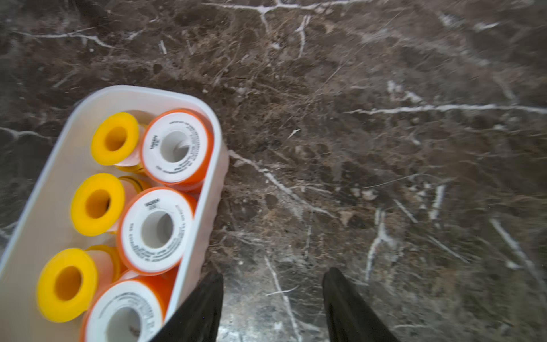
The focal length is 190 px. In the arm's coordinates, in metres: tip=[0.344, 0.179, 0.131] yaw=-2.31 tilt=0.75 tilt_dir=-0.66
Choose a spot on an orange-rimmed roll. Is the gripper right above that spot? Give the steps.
Orange-rimmed roll: at (156, 221)
Going straight down, the gripper lands at: (280, 252)
Gap right in the image ≈ -0.119 m
Gap up in the image ≈ 0.028 m
Image right, in the arm's axes = (cos(yaw), sin(yaw)) = (cos(-2.31), sin(-2.31)) = (-0.674, -0.739)
Image up, in the arm's axes = (-sin(yaw), cos(yaw)) = (0.739, -0.674)
Move = gap right * image right + gap up * image up = -0.119 * (-0.674, -0.739) + 0.028 * (0.739, -0.674) = (0.101, 0.069) m
Goal = tip + move = (0.344, 0.179) + (0.101, 0.069) = (0.445, 0.248) m
Length of the move = sqrt(0.101^2 + 0.069^2) = 0.122 m
Lined up (within 0.02 m)? 0.122 >= 0.02, so no
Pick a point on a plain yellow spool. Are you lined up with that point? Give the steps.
Plain yellow spool: at (114, 141)
Going straight down, the gripper lands at: (280, 252)
Gap right in the image ≈ -0.187 m
Gap up in the image ≈ 0.109 m
Image right, in the arm's axes = (cos(yaw), sin(yaw)) = (cos(-2.31), sin(-2.31)) = (-0.674, -0.739)
Image up, in the arm's axes = (-sin(yaw), cos(yaw)) = (0.739, -0.674)
Move = gap right * image right + gap up * image up = -0.187 * (-0.674, -0.739) + 0.109 * (0.739, -0.674) = (0.207, 0.065) m
Goal = tip + move = (0.344, 0.179) + (0.207, 0.065) = (0.551, 0.244) m
Length of the move = sqrt(0.207^2 + 0.065^2) = 0.217 m
Lined up (within 0.02 m)? 0.217 >= 0.02, so no
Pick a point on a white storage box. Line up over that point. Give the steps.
White storage box: at (54, 235)
Going straight down, the gripper lands at: (280, 252)
Gap right in the image ≈ -0.254 m
Gap up in the image ≈ 0.013 m
Image right, in the arm's axes = (cos(yaw), sin(yaw)) = (cos(-2.31), sin(-2.31)) = (-0.674, -0.739)
Image up, in the arm's axes = (-sin(yaw), cos(yaw)) = (0.739, -0.674)
Move = gap right * image right + gap up * image up = -0.254 * (-0.674, -0.739) + 0.013 * (0.739, -0.674) = (0.181, 0.179) m
Goal = tip + move = (0.344, 0.179) + (0.181, 0.179) = (0.525, 0.358) m
Length of the move = sqrt(0.181^2 + 0.179^2) = 0.255 m
Lined up already (within 0.02 m)? 0.255 >= 0.02, so no
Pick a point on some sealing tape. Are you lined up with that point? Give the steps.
Sealing tape: at (105, 194)
Going straight down, the gripper lands at: (280, 252)
Gap right in the image ≈ -0.182 m
Gap up in the image ≈ 0.053 m
Image right, in the arm's axes = (cos(yaw), sin(yaw)) = (cos(-2.31), sin(-2.31)) = (-0.674, -0.739)
Image up, in the arm's axes = (-sin(yaw), cos(yaw)) = (0.739, -0.674)
Move = gap right * image right + gap up * image up = -0.182 * (-0.674, -0.739) + 0.053 * (0.739, -0.674) = (0.162, 0.099) m
Goal = tip + move = (0.344, 0.179) + (0.162, 0.099) = (0.506, 0.278) m
Length of the move = sqrt(0.162^2 + 0.099^2) = 0.190 m
Lined up (within 0.02 m)? 0.190 >= 0.02, so no
